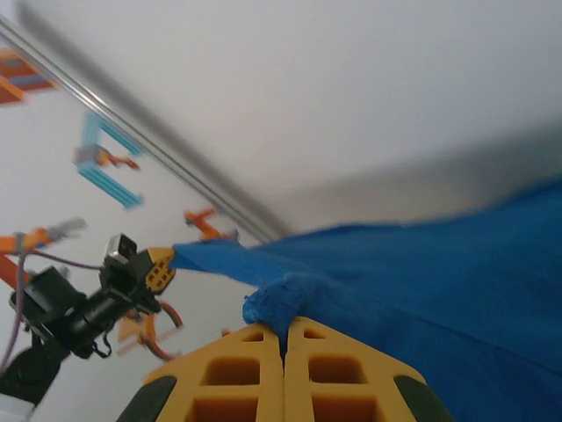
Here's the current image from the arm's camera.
hey which is further back, pixel (x=85, y=216) or pixel (x=262, y=237)
Tell me briefly.
It's pixel (x=262, y=237).
From this vantage point, how far off is pixel (x=117, y=338)? Tell me briefly.
The depth is 0.761 m.
Pixel (x=157, y=90) is it farther from camera than pixel (x=416, y=159)? Reply YES or NO.
YES
Let me know the depth of pixel (x=422, y=207). Tell me briefly.
I'd estimate 0.666 m.
Need depth of pixel (x=208, y=110) from the camera. Tell me briefly.
It's roughly 0.748 m from the lens.
Please give distance of pixel (x=117, y=338) from pixel (x=262, y=237). Tell me briefly.
Looks like 0.441 m.
